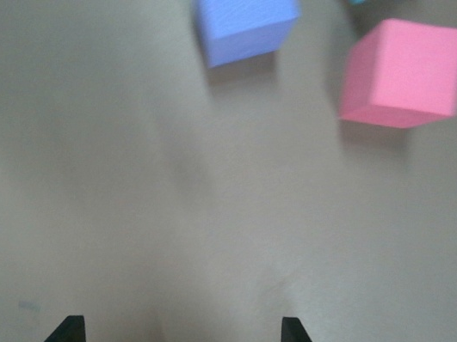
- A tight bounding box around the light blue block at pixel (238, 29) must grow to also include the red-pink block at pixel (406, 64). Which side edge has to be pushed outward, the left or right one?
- right
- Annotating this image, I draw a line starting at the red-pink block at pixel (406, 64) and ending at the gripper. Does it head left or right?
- left
